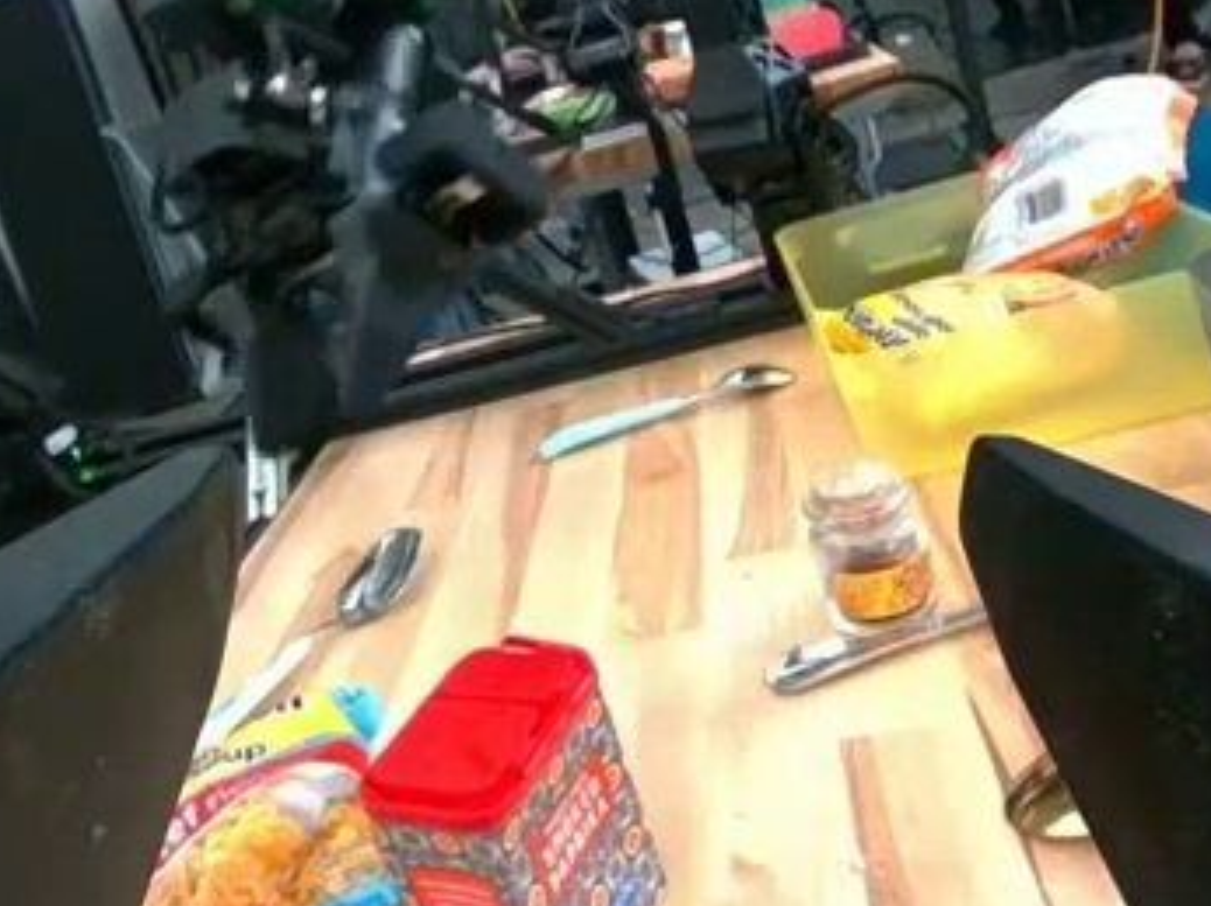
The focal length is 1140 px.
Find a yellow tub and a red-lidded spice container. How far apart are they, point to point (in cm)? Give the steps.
Yellow tub: pixel (1076, 372), depth ~ 49.1 cm
Red-lidded spice container: pixel (502, 795), depth ~ 27.7 cm
Difference across the image ~ 26.2 cm
Depth difference = 49.1 - 27.7 = 21.4 cm
Straight-line distance = sqrt(difference across the image**2 + depth difference**2) = sqrt(26.2**2 + 21.4**2) = 33.8 cm
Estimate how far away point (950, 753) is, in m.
0.354
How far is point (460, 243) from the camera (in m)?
0.433
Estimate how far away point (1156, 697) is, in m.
0.080
